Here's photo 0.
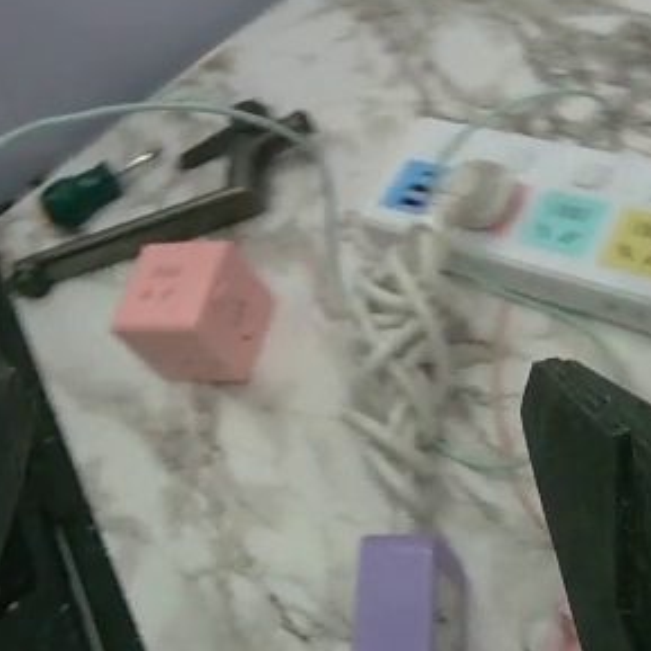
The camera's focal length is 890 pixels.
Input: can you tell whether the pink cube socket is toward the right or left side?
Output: Left
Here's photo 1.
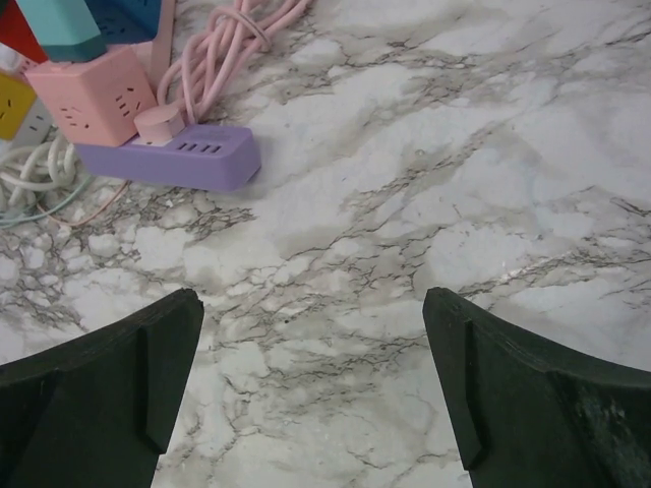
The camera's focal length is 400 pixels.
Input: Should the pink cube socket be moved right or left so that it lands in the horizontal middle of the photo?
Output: Right
